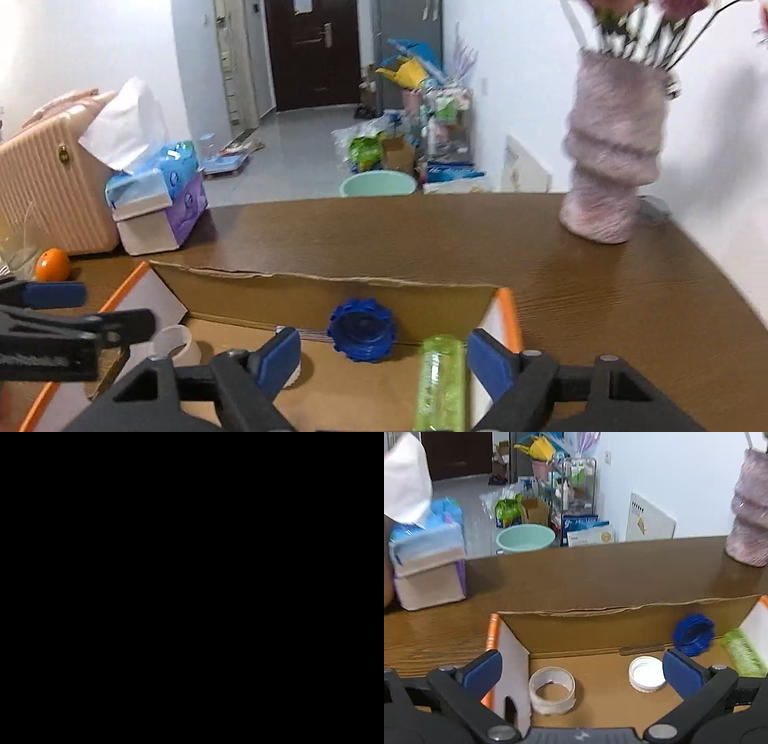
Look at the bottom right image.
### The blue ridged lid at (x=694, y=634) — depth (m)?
0.295

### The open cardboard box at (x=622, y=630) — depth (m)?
0.296

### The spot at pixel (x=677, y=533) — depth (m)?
1.112

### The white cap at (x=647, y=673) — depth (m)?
0.271

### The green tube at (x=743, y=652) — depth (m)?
0.279

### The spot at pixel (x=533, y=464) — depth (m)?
2.523

